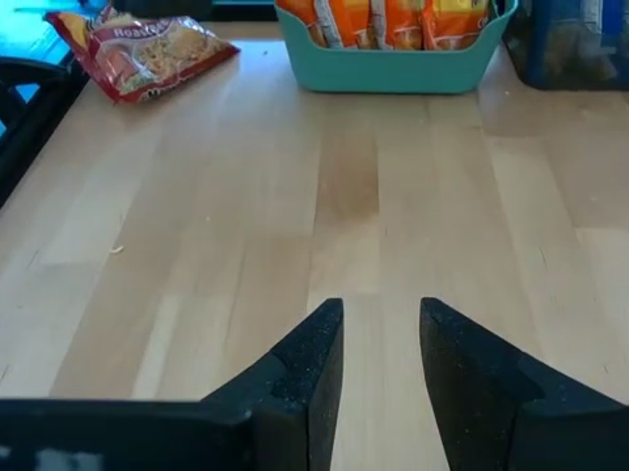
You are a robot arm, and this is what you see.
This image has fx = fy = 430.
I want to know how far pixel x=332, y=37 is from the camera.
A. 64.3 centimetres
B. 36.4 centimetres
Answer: B
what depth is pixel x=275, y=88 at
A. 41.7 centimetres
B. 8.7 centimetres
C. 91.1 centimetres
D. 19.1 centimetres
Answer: A
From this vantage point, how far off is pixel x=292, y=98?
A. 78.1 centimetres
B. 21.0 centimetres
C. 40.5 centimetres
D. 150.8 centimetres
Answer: C
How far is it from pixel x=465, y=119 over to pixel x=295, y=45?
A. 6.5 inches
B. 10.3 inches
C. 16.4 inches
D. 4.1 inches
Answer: A
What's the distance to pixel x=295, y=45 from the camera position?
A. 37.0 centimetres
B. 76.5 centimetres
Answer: A
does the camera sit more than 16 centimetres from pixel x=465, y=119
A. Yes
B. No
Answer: A
